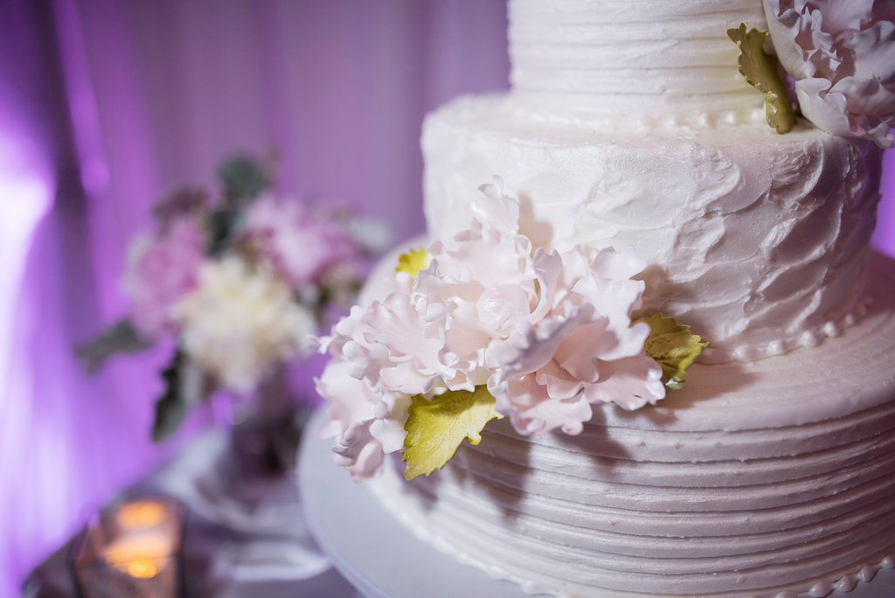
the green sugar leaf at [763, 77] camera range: 49 cm
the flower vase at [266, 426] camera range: 82 cm
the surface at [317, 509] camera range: 59 cm
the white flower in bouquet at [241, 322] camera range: 72 cm
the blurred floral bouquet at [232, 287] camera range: 73 cm
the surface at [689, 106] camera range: 51 cm
